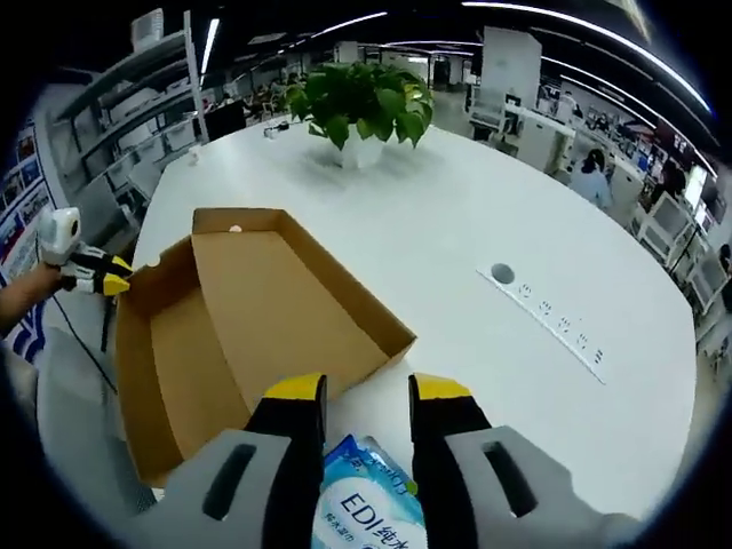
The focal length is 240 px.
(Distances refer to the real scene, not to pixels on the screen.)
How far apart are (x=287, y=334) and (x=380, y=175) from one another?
45.6 centimetres

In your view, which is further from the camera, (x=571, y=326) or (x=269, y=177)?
(x=269, y=177)

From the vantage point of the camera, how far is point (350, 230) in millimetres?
406

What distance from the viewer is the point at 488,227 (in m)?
0.405

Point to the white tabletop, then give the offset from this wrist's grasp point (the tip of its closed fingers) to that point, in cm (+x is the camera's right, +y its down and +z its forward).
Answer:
(480, 229), offset (19.6, -13.0, 27.3)

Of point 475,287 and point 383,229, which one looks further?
point 383,229

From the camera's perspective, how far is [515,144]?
7.876 feet

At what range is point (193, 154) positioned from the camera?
32.69 inches

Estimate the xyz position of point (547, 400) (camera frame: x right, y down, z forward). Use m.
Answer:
(0.212, 0.154, 0.192)

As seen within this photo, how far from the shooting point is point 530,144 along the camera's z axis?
202.7 centimetres

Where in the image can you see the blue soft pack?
[366,509]

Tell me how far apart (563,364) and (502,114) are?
3085 mm

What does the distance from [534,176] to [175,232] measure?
102.7 cm

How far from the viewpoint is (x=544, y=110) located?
2984 mm

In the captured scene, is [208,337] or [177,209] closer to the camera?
[208,337]

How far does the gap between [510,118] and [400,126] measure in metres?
2.897

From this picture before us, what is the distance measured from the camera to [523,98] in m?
3.179

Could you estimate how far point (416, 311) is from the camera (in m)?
0.293

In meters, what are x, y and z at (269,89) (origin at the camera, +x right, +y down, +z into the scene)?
(-2.300, -4.244, 4.151)
